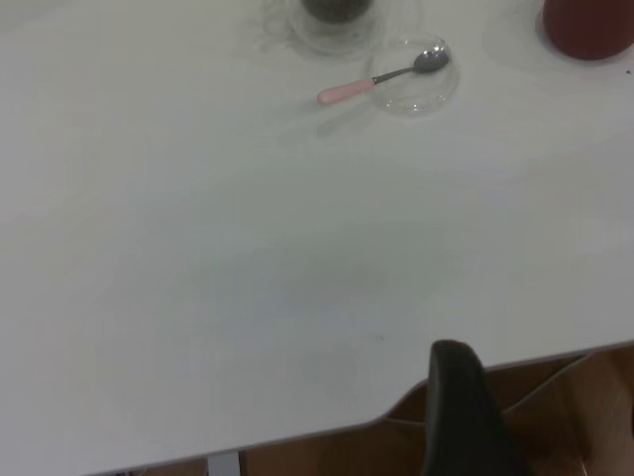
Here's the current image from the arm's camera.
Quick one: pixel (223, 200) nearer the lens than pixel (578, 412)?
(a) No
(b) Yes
b
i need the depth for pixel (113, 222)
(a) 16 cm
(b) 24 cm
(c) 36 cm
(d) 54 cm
d
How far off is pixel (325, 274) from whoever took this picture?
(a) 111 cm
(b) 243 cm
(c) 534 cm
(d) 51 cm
d
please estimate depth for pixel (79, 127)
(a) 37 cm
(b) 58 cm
b
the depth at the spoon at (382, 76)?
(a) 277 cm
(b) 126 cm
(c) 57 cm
c
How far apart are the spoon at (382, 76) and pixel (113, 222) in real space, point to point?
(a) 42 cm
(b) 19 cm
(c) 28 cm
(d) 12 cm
c
